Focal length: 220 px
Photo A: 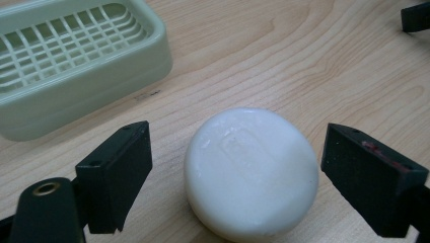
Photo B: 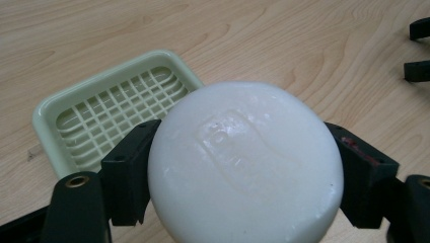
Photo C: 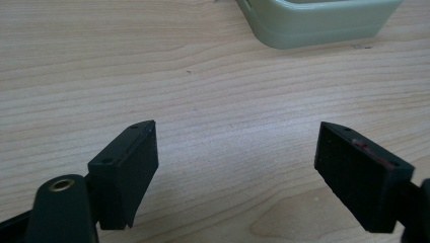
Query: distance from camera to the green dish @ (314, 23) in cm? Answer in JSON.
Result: {"answer_cm": 16.0}
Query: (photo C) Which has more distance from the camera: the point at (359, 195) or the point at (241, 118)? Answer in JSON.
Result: {"answer": "point at (241, 118)"}
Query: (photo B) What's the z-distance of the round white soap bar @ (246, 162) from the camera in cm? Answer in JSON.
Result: {"answer_cm": 6.7}
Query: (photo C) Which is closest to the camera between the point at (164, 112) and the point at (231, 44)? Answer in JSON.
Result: {"answer": "point at (164, 112)"}
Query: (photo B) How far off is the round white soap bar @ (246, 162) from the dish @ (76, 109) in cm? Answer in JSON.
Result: {"answer_cm": 16.6}
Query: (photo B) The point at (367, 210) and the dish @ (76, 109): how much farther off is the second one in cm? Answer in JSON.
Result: {"answer_cm": 11.0}
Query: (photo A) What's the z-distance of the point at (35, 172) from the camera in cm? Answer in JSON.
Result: {"answer_cm": 12.7}
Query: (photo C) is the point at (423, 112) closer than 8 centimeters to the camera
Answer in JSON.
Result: {"answer": false}
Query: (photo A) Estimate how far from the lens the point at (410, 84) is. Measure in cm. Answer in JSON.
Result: {"answer_cm": 18.3}
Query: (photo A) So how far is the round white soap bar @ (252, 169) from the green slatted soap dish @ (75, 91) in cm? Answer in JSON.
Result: {"answer_cm": 11.3}
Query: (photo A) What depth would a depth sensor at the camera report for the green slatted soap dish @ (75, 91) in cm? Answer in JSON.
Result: {"answer_cm": 13.1}
